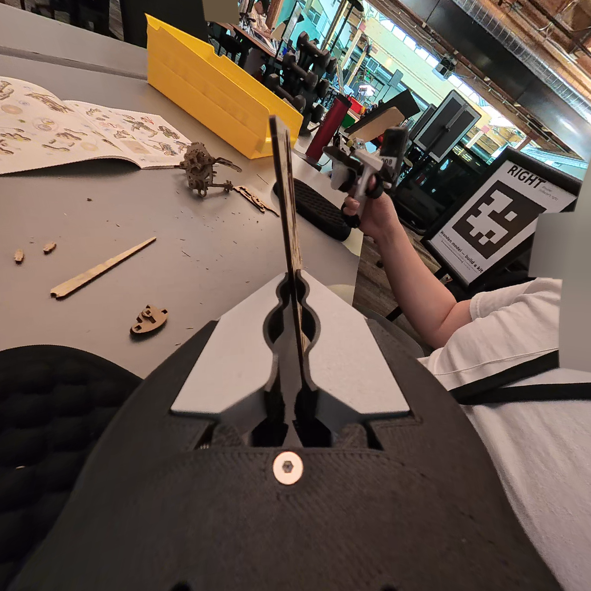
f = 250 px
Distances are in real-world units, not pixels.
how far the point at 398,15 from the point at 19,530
about 7465 mm
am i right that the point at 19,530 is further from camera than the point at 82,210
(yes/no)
no
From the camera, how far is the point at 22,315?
about 159 mm
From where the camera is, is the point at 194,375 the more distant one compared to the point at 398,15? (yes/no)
no
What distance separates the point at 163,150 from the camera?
about 376 mm
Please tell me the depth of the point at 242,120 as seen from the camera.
about 493 mm
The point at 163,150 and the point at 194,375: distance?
about 423 mm
